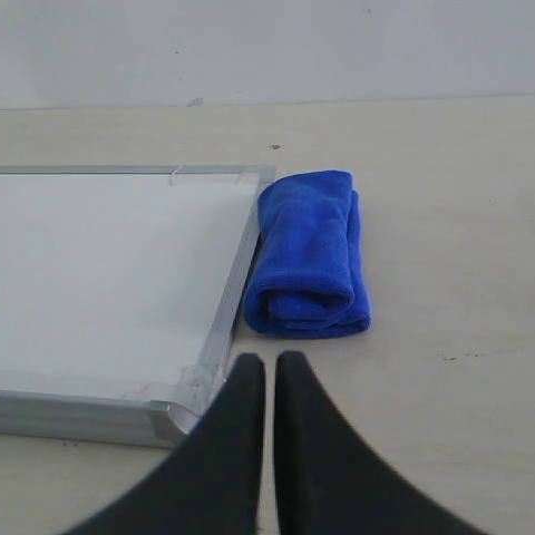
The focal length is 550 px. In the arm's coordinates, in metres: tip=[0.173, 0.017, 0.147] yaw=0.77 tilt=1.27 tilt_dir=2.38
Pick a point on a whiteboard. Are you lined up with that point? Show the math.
Whiteboard: at (76, 269)
Going straight down, the gripper lands: below the picture
Offset right in the picture ≈ -0.168 m
Offset up in the picture ≈ 0.248 m
Picture right, in the arm's axes = (cos(yaw), sin(yaw)) = (cos(0.77), sin(0.77)) = (0.718, 0.696)
Picture up, in the arm's axes = (-sin(yaw), cos(yaw)) = (-0.696, 0.718)
Move = offset right · picture right + offset up · picture up = -0.168 · (0.718, 0.696) + 0.248 · (-0.696, 0.718) = (-0.293, 0.061) m
New position = tip + move = (0.173, 0.017) + (-0.293, 0.061) = (-0.120, 0.078) m
Distance to move = √((-0.293)² + 0.061²) = 0.299 m
Lined up (within 0.02 m)? 0.299 ≥ 0.02, so no
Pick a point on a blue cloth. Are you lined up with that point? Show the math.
Blue cloth: at (309, 251)
Going straight down, the gripper lands: below the picture
Offset right in the picture ≈ 0.010 m
Offset up in the picture ≈ 0.205 m
Picture right, in the arm's axes = (cos(yaw), sin(yaw)) = (cos(0.77), sin(0.77)) = (0.718, 0.696)
Picture up, in the arm's axes = (-sin(yaw), cos(yaw)) = (-0.696, 0.718)
Move = offset right · picture right + offset up · picture up = 0.010 · (0.718, 0.696) + 0.205 · (-0.696, 0.718) = (-0.135, 0.154) m
New position = tip + move = (0.173, 0.017) + (-0.135, 0.154) = (0.038, 0.171) m
Distance to move = √((-0.135)² + 0.154²) = 0.205 m
Lined up (within 0.02 m)? 0.205 ≥ 0.02, so no
